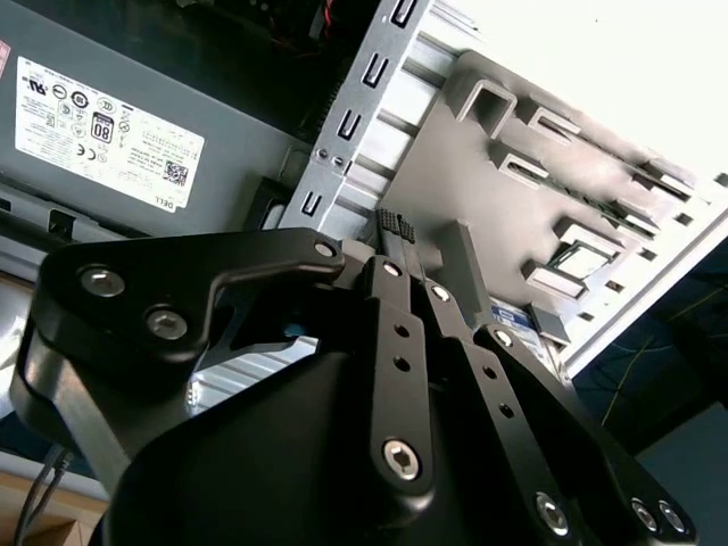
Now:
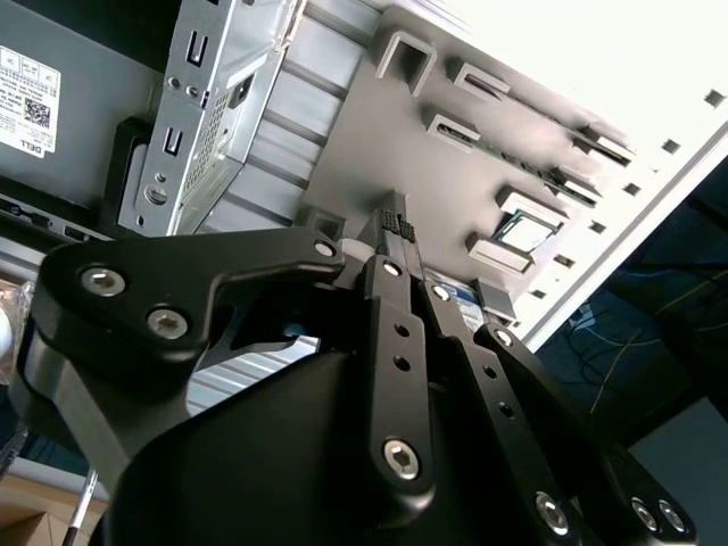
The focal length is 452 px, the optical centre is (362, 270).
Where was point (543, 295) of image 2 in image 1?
[591, 317]
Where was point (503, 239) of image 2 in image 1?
[559, 267]
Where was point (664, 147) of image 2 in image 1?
[717, 180]
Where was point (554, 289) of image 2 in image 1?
[602, 312]
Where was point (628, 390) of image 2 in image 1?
[640, 396]
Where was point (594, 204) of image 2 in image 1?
[652, 236]
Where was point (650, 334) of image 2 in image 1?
[663, 341]
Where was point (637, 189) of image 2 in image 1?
[690, 219]
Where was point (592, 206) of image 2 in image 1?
[650, 238]
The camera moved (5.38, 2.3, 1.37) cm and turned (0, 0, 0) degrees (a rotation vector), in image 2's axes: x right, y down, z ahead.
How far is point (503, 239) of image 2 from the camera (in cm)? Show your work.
Match in image 1: (559, 267)
Lens distortion: small
Without the rotation = (559, 267) rotated by (0, 0, 0) degrees = (559, 267)
Disparity in x = 559 - 503 = 56 px
Pixels from centre = 559 - 362 = 197 px
Depth = (focal length × move right - pixels from centre × move ahead) / disparity = (452 × 5.38 - 197 × 1.37) / 56 = (2431.76 - 269.89) / 56 = 2161.87 / 56 = 38.6 cm
